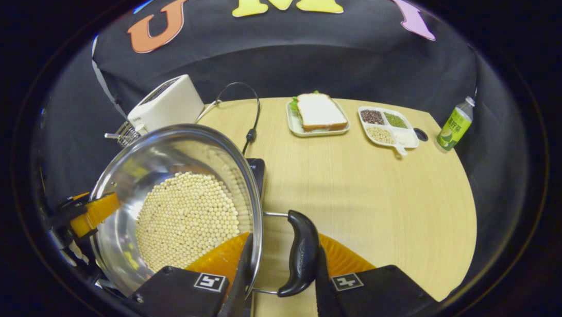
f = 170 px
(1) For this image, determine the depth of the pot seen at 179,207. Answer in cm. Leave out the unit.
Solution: 18.8
